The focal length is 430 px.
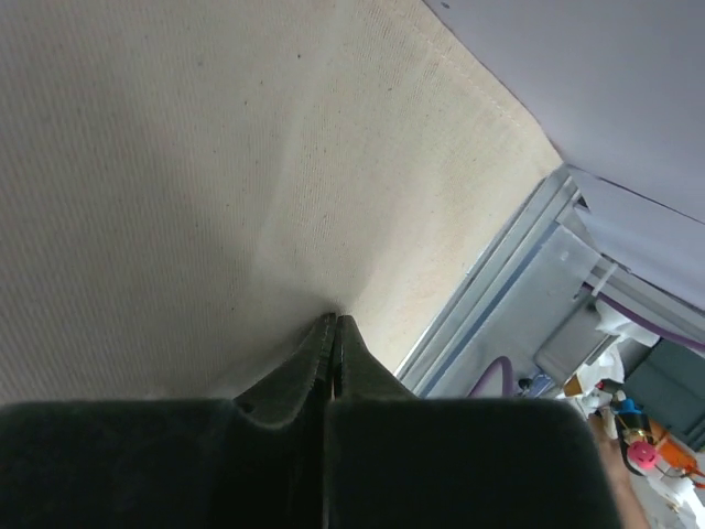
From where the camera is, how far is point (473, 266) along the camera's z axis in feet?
0.713

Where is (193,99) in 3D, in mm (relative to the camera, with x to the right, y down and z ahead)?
(-31, -32, 81)

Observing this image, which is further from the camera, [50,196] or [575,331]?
[575,331]

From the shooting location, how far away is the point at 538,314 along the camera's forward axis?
0.388 metres

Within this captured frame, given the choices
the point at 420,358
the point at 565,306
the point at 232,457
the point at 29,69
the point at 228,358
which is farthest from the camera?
the point at 565,306

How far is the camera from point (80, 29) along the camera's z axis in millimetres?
64

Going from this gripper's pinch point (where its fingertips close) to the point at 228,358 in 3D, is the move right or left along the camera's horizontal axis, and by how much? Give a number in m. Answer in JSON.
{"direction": "left", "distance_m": 0.033}

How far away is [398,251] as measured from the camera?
0.160 metres

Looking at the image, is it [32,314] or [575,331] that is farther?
[575,331]

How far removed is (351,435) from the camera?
31mm

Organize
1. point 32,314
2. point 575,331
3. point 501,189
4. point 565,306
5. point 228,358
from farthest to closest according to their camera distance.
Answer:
point 575,331 > point 565,306 > point 501,189 > point 228,358 > point 32,314

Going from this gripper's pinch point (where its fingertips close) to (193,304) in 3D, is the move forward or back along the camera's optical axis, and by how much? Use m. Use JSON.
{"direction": "back", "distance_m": 0.039}

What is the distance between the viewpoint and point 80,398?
10.4cm

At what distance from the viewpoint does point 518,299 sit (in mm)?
313

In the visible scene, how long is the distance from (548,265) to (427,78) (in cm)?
23.0

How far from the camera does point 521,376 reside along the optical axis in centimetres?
53.1

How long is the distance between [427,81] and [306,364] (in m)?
0.082

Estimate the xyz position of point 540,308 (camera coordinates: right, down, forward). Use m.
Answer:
(0.161, 0.035, 0.376)

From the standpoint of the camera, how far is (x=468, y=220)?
0.183m

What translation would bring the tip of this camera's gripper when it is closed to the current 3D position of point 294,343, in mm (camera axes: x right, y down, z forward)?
(-16, 7, 2)

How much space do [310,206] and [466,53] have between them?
6.3 cm

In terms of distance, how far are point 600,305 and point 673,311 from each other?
71mm

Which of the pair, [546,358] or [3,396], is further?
[546,358]

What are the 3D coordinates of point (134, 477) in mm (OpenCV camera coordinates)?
(-15, 14, 29)

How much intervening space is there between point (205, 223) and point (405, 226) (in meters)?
0.076

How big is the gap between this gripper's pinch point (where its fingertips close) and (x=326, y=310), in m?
0.007

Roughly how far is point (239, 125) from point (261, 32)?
0.018 m
